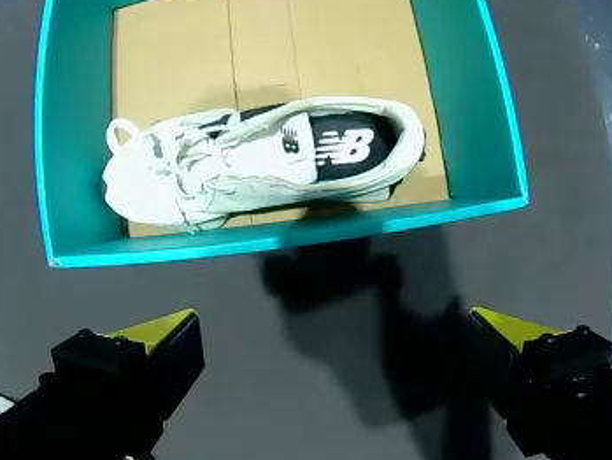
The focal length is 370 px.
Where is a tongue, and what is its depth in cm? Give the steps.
Location: (281, 155)
Edge pixels: (229, 157), (313, 147)
Size in pixels = √((313 - 229)² + (157 - 147)²) = 85 px
True size ≈ 6.5 cm
Depth = focal length × true size / size in pixels = 370 × 6.5 / 85 = 28.3 cm
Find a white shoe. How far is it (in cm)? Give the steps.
Location: (199, 169)
Edge pixels: (258, 111), (269, 205)
Size in pixels = √((269 - 258)² + (205 - 111)²) = 95 px
True size ≈ 7.1 cm
Depth = focal length × true size / size in pixels = 370 × 7.1 / 95 = 27.7 cm
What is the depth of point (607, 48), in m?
0.512
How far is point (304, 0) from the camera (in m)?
0.382
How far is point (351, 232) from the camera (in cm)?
23.9
